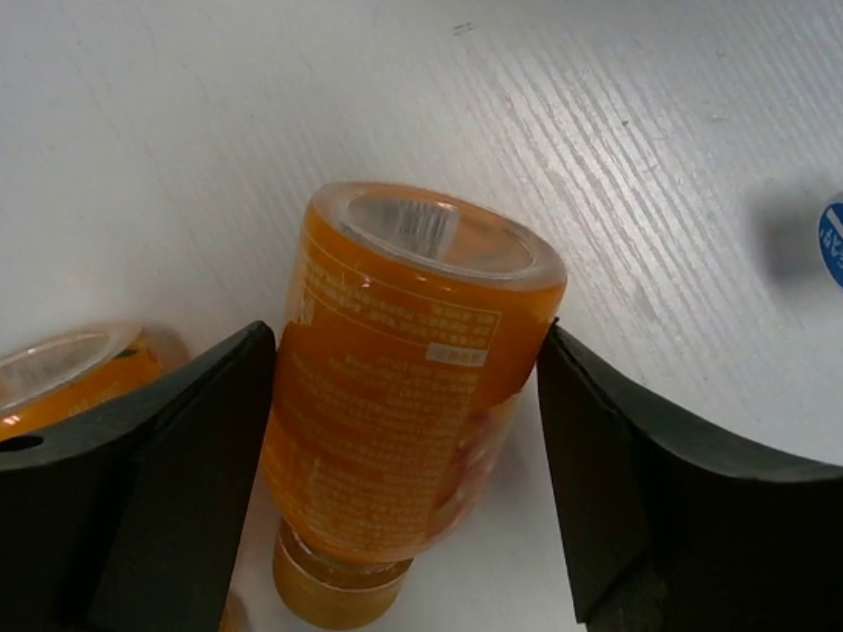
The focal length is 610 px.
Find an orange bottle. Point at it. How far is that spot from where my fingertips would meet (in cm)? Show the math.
Where the fingertips would meet: at (406, 338), depth ~ 14.9 cm
Orange bottle: at (401, 401), depth ~ 12.2 cm
Forward = object depth - fingertip depth = 12.2 - 14.9 = -2.7 cm
Right of the fingertips ~ 0.0 cm
Down from the fingertips ~ 1.0 cm
Total distance = sqrt(forward**2 + right**2 + down**2) = sqrt((-2.7)**2 + 0.0**2 + 1.0**2) = 2.9 cm
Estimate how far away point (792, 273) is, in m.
0.18
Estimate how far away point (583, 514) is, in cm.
10.2
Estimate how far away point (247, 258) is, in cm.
19.5
